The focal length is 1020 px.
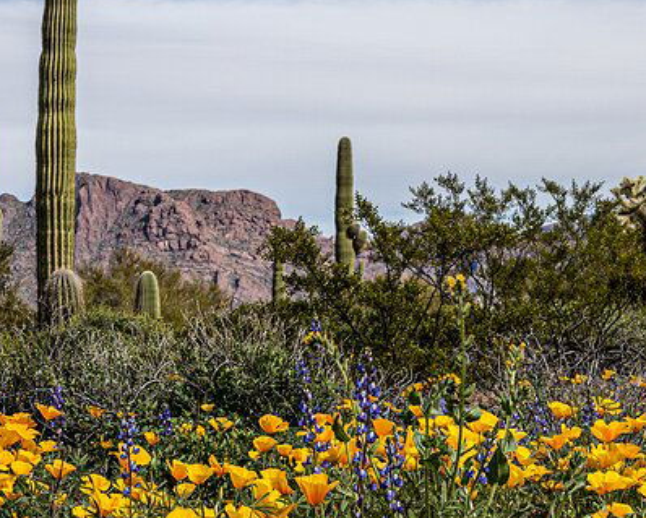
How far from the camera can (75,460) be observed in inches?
170

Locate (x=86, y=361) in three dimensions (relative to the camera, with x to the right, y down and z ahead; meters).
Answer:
(-1.59, 0.69, 6.84)

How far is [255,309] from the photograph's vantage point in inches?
407

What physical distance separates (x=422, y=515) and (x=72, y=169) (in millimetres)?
12367

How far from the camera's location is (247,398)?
6.08m

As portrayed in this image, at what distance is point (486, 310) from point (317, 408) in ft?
14.7

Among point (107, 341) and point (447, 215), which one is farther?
point (447, 215)

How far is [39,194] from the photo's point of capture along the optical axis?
46.0 feet

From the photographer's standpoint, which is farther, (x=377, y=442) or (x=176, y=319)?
(x=176, y=319)

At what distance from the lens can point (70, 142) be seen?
14095 millimetres

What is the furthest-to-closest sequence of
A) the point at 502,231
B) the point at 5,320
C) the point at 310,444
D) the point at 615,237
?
1. the point at 5,320
2. the point at 615,237
3. the point at 502,231
4. the point at 310,444

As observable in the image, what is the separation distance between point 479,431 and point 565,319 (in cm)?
788

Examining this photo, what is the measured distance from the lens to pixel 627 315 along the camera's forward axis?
532 inches

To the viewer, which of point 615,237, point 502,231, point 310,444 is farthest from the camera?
point 615,237

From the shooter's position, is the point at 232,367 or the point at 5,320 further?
the point at 5,320

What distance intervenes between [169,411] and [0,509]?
1.84 meters

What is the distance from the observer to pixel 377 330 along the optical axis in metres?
9.46

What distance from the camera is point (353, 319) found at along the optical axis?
9.60m

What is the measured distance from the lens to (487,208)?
10.8 meters

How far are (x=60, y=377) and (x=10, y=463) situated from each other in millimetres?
3392

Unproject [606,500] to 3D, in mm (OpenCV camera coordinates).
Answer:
(922, 787, 3269)

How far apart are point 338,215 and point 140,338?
8.95 meters

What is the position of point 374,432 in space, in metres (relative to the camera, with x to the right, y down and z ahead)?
(0.15, 0.50, 2.90)
